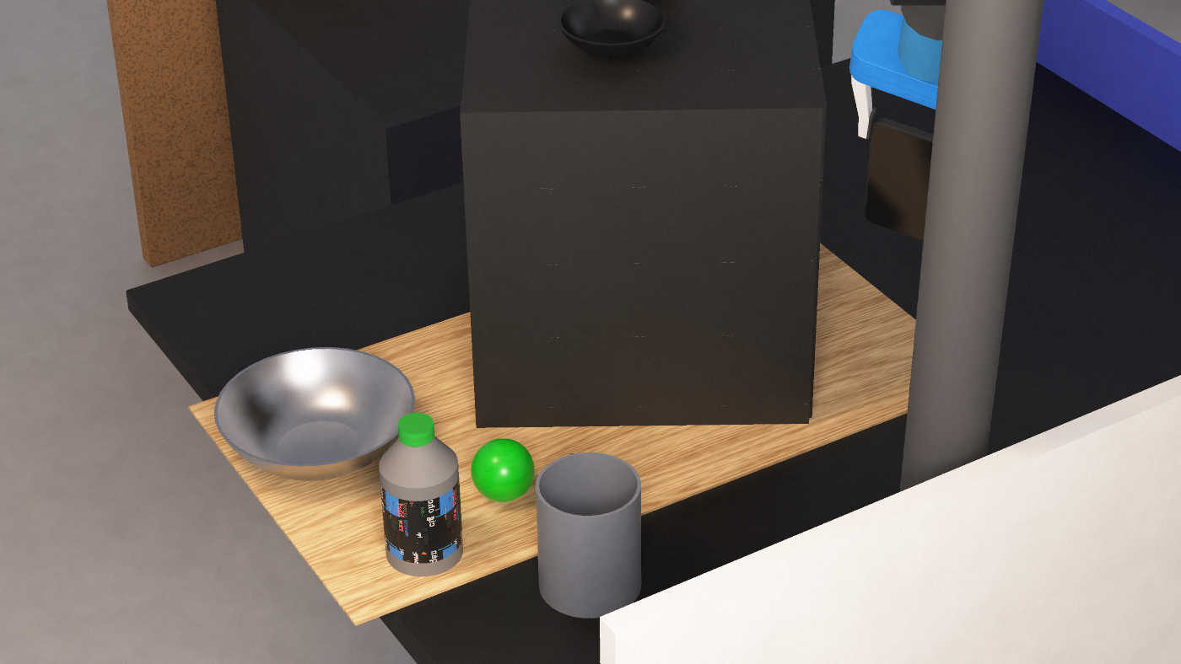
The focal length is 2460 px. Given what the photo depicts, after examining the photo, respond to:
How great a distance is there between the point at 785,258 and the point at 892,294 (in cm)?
31.2

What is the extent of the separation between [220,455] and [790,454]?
158.2 cm

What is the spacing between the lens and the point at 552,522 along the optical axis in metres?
2.02

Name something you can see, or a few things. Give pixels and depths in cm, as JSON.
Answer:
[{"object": "mug", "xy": [589, 547], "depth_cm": 202.3}, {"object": "bowl", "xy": [314, 412], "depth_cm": 229.6}]

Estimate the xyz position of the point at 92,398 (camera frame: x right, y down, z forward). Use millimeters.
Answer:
(-762, 103, 3765)

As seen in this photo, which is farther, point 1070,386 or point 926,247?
point 1070,386

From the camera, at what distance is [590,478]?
82.23 inches

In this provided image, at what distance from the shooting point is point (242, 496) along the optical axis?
3.56 meters

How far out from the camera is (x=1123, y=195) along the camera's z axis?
2.61 meters

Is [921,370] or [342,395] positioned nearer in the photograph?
[921,370]

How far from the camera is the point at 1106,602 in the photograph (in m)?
1.95

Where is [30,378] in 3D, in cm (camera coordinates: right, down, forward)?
(-86.6, 7.2, 381.1)

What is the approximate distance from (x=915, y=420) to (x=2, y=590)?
6.299 feet

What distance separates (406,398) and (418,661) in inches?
11.44

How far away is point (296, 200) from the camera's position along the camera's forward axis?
3.60 meters

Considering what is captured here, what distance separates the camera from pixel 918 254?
2519mm

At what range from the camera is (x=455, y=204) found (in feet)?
8.57

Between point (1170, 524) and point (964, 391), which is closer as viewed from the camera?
point (964, 391)
